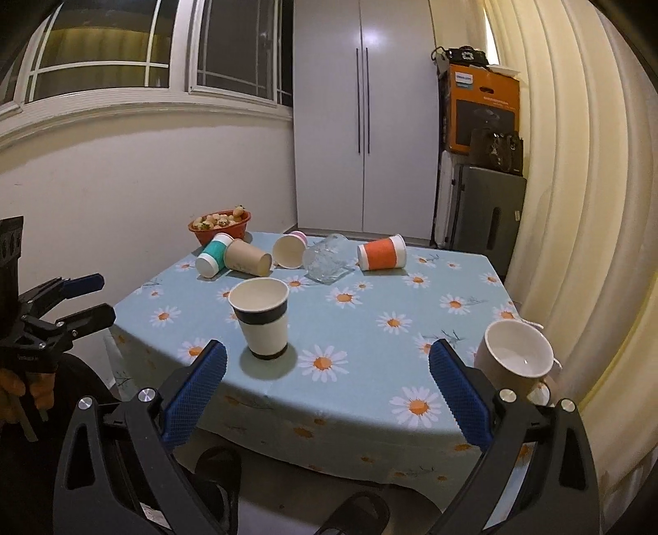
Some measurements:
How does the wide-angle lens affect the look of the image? Curved distortion and dark corners
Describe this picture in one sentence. A gripper with blue pads reaches toward a table with a daisy-patterned cloth, where several cups and a red bowl sit in front of a pale wardrobe and stacked luggage.
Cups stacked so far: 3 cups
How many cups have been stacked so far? So far, 3 cups have been stacked.
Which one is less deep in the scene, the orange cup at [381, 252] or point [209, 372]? point [209, 372]
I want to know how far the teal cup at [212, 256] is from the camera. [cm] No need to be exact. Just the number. 50
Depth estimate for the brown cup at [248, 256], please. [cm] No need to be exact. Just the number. 49
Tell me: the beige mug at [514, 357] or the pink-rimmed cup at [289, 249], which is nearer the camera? beige mug
